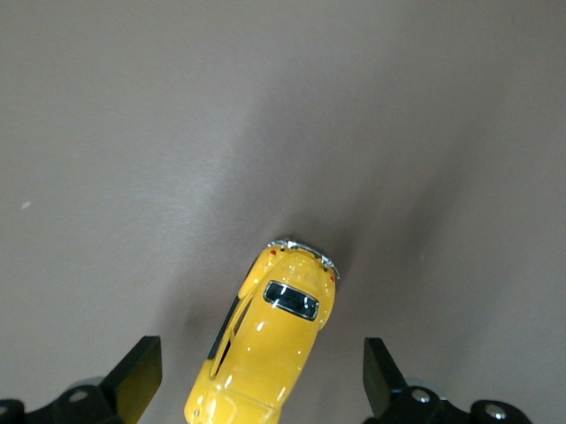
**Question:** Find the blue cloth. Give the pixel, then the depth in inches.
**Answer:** I don't see a blue cloth.

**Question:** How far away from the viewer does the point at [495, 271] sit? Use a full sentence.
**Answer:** The z-distance from the camera to the point at [495, 271] is 7.3 inches.

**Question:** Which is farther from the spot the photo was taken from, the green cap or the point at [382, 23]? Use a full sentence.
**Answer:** I can't find the green cap in this picture.

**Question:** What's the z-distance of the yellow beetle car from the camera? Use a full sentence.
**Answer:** From the viewpoint of this photo, the yellow beetle car is 5.7 inches away.

